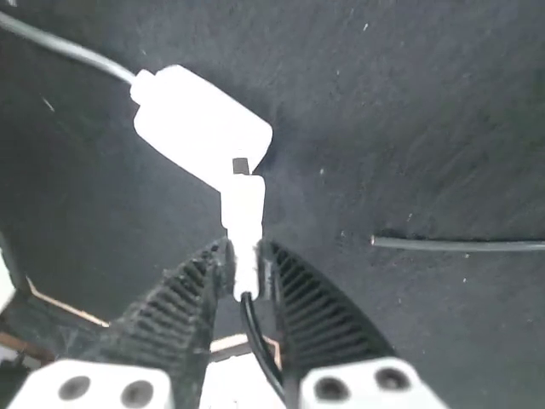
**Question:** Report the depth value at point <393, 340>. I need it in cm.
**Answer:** Somewhere near 23 cm.

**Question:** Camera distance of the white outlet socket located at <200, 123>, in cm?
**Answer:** Close to 15 cm.

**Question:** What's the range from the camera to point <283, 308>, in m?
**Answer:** Approximately 0.10 m.

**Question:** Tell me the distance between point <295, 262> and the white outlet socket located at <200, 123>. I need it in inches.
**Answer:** 3 in

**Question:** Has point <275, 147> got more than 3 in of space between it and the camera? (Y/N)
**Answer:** Y.

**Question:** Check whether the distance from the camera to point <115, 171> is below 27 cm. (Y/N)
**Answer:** Y.

